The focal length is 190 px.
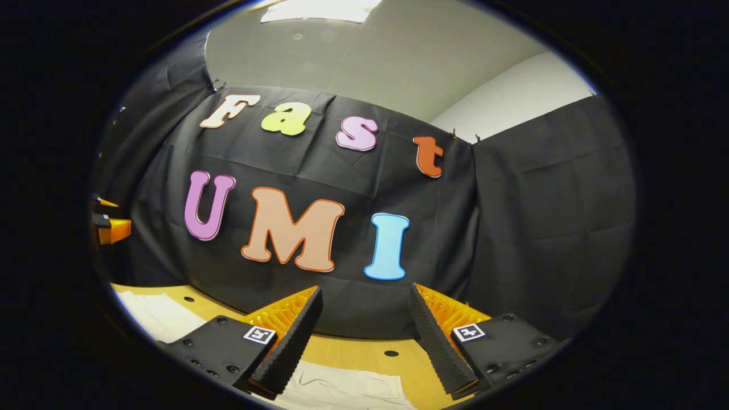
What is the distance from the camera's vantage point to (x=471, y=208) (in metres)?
0.895

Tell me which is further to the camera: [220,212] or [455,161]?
[455,161]

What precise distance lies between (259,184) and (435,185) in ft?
2.646

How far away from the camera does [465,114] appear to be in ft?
5.462

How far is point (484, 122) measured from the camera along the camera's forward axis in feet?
4.413

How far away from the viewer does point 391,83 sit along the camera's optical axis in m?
1.816

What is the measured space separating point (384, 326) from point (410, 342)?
16.8 cm

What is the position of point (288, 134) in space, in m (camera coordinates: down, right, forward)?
(-0.367, -0.335, 0.685)

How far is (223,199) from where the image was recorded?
1.831ft

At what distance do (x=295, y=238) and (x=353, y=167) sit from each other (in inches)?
16.09

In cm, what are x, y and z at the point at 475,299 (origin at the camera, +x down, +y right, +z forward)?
(50.9, 54.9, 69.5)

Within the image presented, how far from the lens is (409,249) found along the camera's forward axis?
73.1 centimetres

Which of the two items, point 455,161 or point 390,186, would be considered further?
point 455,161

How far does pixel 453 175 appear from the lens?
3.084 feet

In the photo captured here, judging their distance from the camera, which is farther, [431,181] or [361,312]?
[431,181]

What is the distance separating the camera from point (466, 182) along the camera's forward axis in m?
0.941

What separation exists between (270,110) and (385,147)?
23.76 inches
